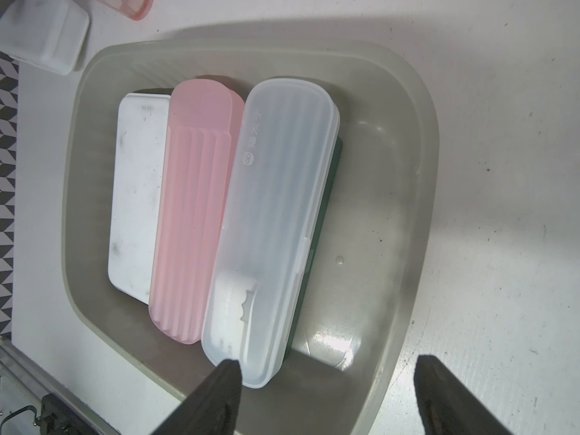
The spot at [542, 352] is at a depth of 15 centimeters.
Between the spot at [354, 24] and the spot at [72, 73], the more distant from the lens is the spot at [72, 73].
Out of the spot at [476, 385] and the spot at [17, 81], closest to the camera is the spot at [476, 385].
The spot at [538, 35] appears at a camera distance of 15 centimeters.
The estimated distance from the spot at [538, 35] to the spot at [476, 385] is 22 centimeters.
